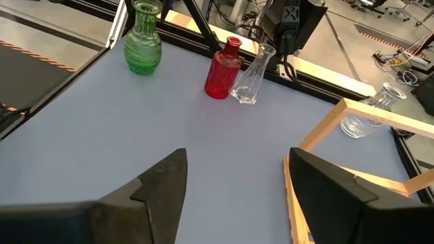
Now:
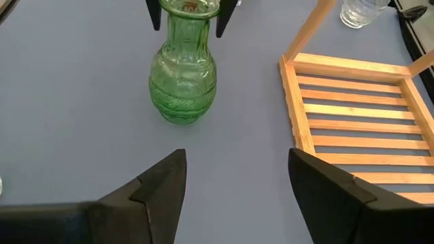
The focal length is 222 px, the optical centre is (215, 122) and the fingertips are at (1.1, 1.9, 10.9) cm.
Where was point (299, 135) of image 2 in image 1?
[297, 240]
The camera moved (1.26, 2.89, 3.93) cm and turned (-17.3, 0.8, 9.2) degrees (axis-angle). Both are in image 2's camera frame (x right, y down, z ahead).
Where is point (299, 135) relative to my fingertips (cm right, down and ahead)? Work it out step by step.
Same point in image 1: (297, 240)
Lens distortion: small, but the point shifts too little to triangulate reliably
Depth ≈ 30.0 cm
Right of the camera = (x − centre x) × depth / focal length = (299 − 215) × 30.0 / 222 = 11.4 cm
Down from the camera = (y − centre y) × depth / focal length = (135 − 122) × 30.0 / 222 = 1.8 cm
From the fingertips = (right, down, depth) − fingertips = (11.4, 1.8, 30.0) − (1.1, 1.9, 10.9) = (10.3, -0.1, 19.1) cm
Between the fingers? no
